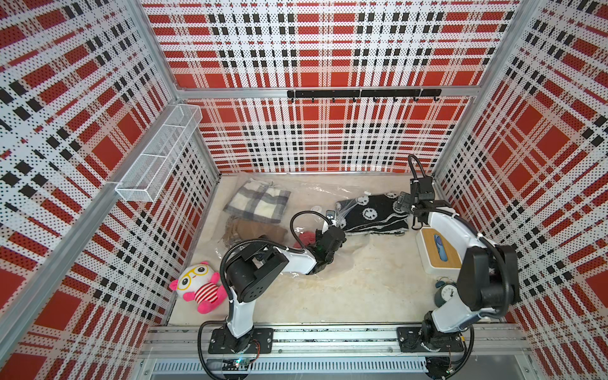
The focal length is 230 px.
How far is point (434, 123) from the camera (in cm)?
105.3
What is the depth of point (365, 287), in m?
0.860
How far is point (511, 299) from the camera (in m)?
0.462
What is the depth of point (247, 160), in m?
1.214
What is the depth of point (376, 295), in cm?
85.2
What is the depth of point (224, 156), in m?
1.191
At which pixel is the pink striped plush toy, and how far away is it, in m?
(198, 283), 0.790 m
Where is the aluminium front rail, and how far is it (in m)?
(484, 340), 0.765 m
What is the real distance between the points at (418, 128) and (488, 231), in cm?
52.3
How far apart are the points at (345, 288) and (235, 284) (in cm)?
48.9
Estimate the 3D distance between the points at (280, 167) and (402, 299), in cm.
85.6
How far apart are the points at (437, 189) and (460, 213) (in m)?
0.173
